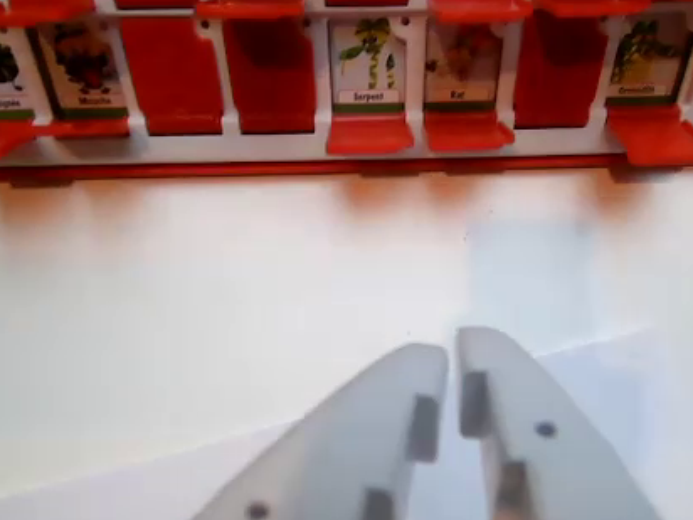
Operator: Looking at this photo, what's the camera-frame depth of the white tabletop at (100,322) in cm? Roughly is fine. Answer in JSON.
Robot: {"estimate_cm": 21}
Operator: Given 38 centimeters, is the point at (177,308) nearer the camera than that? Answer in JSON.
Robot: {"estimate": true}
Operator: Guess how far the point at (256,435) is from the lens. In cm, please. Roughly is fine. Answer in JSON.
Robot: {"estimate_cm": 20}
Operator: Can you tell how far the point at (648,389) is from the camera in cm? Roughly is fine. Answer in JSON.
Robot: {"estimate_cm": 20}
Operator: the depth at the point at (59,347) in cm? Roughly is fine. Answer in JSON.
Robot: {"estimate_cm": 21}
